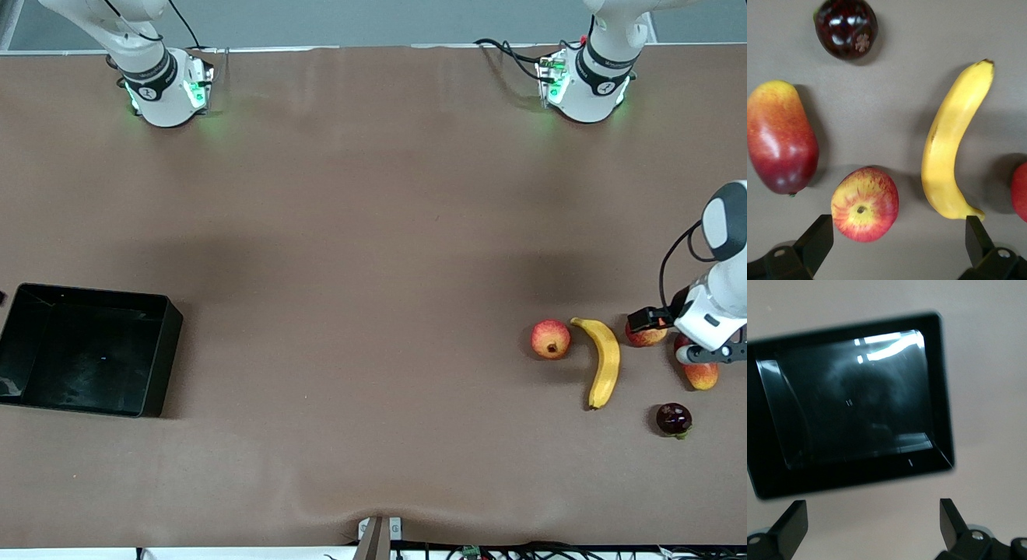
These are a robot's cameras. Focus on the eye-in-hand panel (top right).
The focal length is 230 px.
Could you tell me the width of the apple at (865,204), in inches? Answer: about 2.7in
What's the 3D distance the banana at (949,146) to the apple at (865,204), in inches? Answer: about 4.1in
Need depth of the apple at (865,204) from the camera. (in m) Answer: about 0.225m
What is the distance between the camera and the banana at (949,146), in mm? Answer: about 239mm
